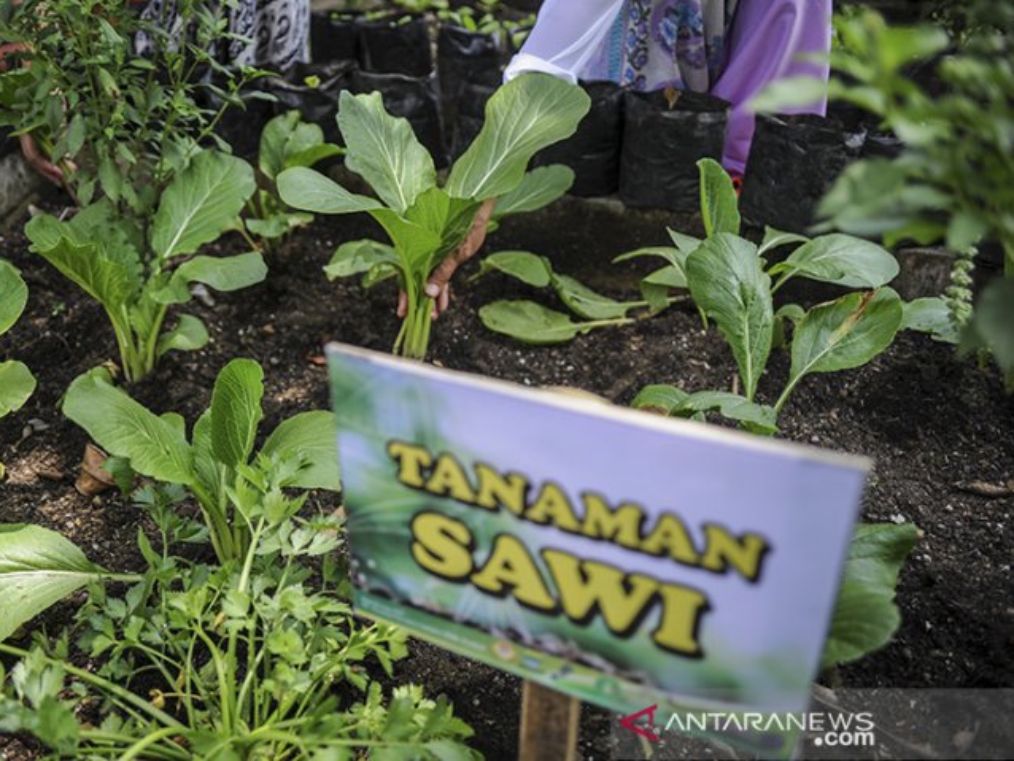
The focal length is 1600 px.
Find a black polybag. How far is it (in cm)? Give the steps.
Location: (795, 167)
Endpoints: (750, 221), (835, 119)
Size in the image = √((835 − 750)² + (221 − 119)²) = 133 px
Real size ≈ 18.8 cm
Depth = focal length × real size ÷ size in the image = 1600 × 18.8 ÷ 133 = 226.2 cm
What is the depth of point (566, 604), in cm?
140.3
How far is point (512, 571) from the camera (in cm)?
141.3
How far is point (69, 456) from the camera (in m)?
2.09
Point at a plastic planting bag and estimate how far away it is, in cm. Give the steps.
Location: (468, 70)
Endpoints: (455, 154), (474, 34)
Size in the image = √((474 − 455)² + (154 − 34)²) = 121 px
Real size ≈ 23.2 cm
Depth = focal length × real size ÷ size in the image = 1600 × 23.2 ÷ 121 = 306.8 cm
